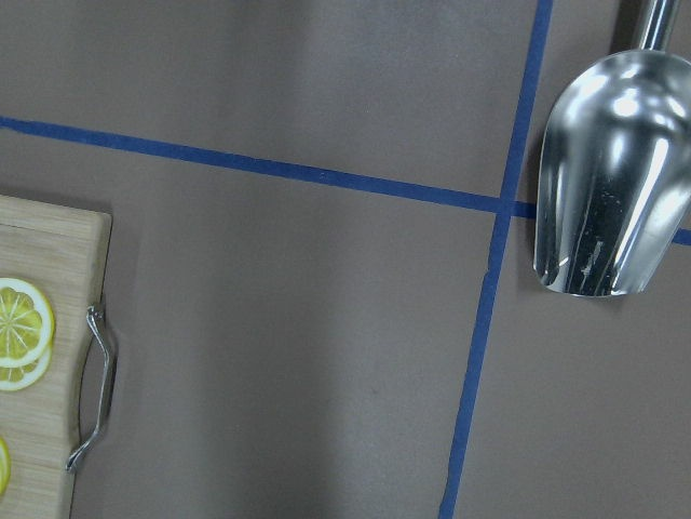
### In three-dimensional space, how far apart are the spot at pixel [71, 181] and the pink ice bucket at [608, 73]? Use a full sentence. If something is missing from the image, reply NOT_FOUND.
NOT_FOUND

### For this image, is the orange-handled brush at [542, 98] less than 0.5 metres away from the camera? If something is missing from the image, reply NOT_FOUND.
NOT_FOUND

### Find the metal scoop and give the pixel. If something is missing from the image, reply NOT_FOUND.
[609, 184]

